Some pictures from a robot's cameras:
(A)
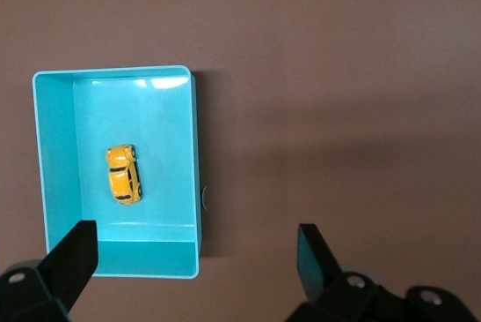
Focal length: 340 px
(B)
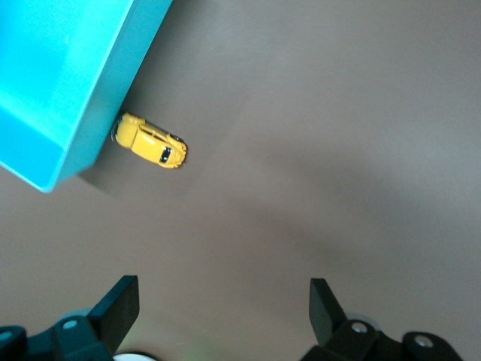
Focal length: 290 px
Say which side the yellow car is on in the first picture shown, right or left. Left
